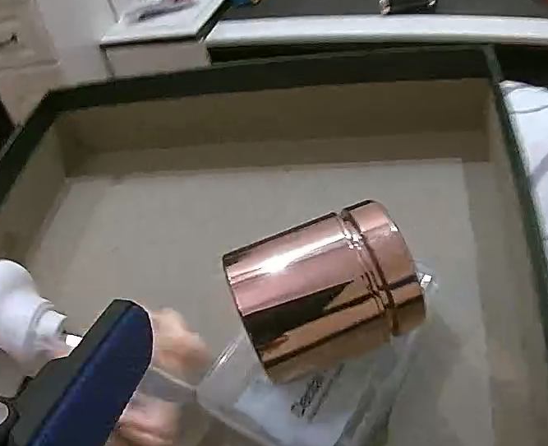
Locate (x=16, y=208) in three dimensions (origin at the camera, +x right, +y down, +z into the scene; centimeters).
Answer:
(-15.8, -0.5, 28.0)

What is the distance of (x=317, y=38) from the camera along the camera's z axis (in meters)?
1.008

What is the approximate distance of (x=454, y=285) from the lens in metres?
0.212

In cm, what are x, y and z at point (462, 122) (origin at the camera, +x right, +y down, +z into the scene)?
(10.2, -5.4, 25.8)

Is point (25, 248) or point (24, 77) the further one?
point (24, 77)

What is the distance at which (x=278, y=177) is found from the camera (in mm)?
282

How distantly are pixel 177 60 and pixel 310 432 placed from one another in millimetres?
1126

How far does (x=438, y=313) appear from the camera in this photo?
206 millimetres

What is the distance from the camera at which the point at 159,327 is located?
19.1cm

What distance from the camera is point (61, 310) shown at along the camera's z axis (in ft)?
0.838

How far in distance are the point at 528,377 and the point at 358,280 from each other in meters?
0.080

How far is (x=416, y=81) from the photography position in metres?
0.254

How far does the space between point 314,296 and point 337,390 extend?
41 mm

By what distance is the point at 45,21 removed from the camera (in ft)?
3.287

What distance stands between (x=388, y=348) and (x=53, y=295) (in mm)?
188

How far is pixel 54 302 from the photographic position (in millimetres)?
260

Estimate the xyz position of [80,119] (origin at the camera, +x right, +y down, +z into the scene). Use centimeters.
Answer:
(-13.0, -6.4, 31.6)

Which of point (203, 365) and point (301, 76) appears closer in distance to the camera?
point (203, 365)

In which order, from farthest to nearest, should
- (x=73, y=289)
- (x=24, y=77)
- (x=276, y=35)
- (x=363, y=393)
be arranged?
(x=24, y=77), (x=276, y=35), (x=73, y=289), (x=363, y=393)

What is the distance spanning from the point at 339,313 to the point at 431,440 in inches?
2.86

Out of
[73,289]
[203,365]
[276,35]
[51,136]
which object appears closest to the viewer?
[203,365]

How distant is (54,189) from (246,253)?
21.2 centimetres

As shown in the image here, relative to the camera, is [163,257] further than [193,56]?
No
